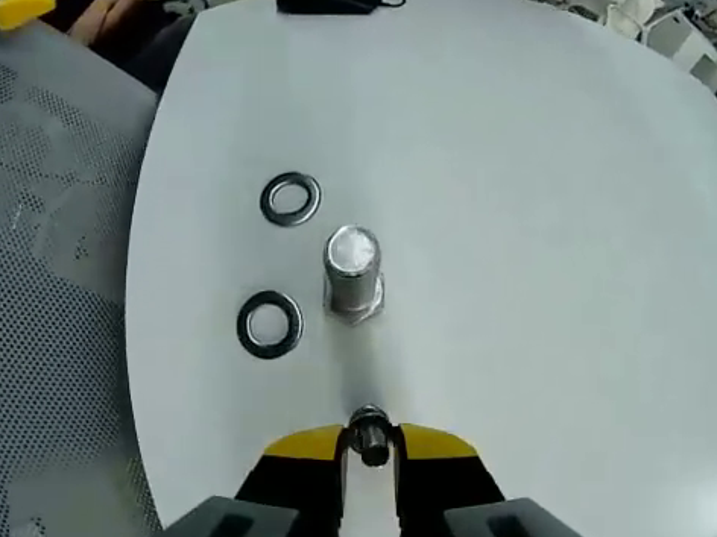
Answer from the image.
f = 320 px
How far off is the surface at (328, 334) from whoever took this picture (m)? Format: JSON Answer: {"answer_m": 0.160}
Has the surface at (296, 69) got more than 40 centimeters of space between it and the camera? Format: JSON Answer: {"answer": false}
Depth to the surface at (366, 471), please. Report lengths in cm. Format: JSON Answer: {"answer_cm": 13.8}
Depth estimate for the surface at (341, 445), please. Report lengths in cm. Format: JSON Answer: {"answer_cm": 9.1}
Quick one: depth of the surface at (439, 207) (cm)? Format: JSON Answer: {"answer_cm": 18.3}
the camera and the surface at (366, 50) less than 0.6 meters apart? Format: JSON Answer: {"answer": true}
